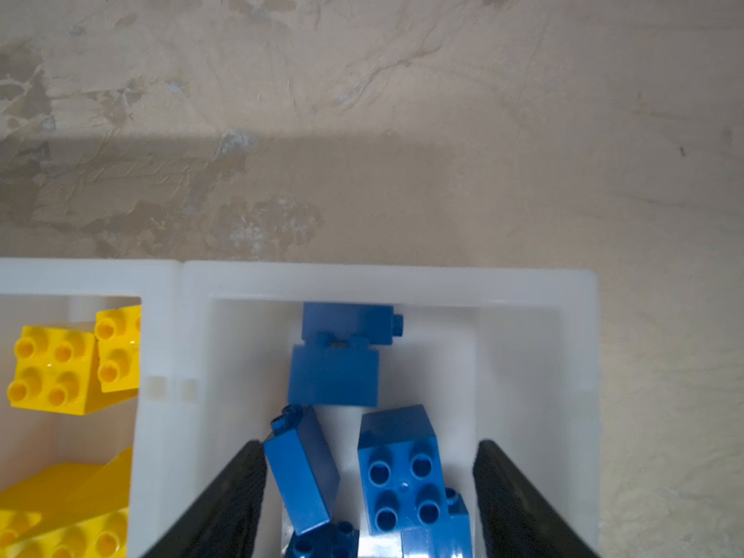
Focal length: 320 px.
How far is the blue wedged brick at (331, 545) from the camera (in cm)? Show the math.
True size: about 3.2 cm
Endpoints: (288, 545), (358, 545)
Apparent size = 358 - 288 = 70 px
Depth = focal length * true size / apparent size = 320 * 3.2 / 70 = 14.6 cm
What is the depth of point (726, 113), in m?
0.17
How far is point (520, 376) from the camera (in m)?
0.12
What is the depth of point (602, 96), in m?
0.17
